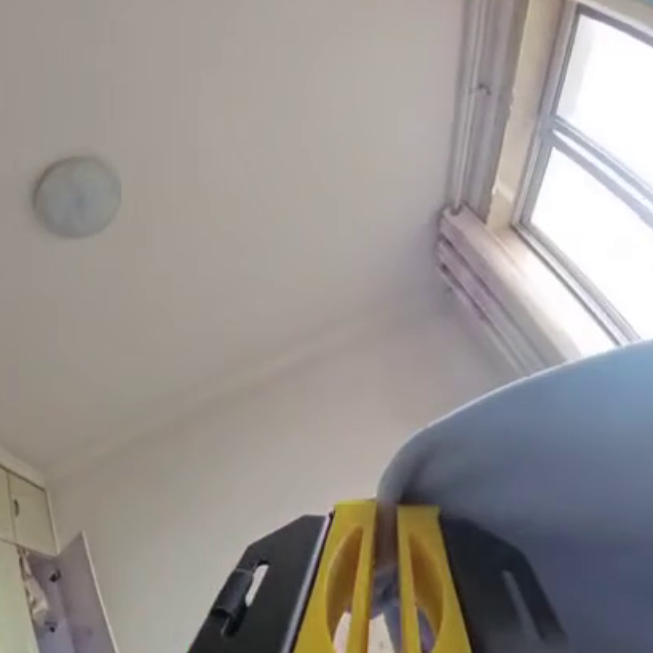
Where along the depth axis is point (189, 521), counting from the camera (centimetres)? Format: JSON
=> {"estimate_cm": 263.0}
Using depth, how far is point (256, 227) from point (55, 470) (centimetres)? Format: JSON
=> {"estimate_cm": 233.9}
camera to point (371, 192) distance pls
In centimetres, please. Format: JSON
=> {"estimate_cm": 261.6}
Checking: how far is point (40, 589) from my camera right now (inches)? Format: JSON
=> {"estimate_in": 90.5}
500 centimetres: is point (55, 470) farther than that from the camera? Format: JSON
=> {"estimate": false}
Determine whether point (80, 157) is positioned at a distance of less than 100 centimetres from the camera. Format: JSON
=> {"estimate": false}
